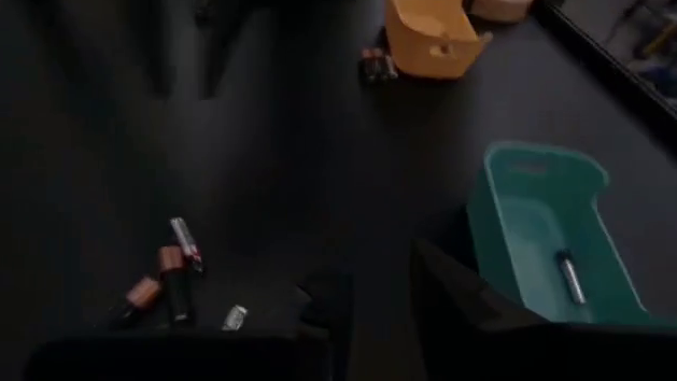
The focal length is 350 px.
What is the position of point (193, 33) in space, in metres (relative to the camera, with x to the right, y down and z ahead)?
(-0.163, -0.176, 0.394)

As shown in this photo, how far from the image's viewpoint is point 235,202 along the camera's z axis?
0.28 metres

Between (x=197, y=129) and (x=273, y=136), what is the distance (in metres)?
0.07

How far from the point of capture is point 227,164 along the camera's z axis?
0.30 m

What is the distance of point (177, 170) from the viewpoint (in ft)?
0.93

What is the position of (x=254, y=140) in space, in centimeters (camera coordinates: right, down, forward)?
(-7.5, -4.5, 31.6)

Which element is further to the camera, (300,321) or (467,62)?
(467,62)

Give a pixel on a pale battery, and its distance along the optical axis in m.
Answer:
[570,278], 0.268 m

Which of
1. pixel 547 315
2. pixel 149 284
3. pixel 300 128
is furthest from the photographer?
pixel 300 128

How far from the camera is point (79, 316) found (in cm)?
21.2

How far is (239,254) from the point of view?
251 millimetres

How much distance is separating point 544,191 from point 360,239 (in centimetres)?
17.0

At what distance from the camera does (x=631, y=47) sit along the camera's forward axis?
7.518 feet

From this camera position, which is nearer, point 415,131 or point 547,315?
point 547,315

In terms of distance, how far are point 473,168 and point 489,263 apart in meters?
0.12

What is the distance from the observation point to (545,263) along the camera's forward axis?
0.28m

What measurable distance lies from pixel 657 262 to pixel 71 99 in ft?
1.76

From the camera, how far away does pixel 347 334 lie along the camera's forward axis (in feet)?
0.26
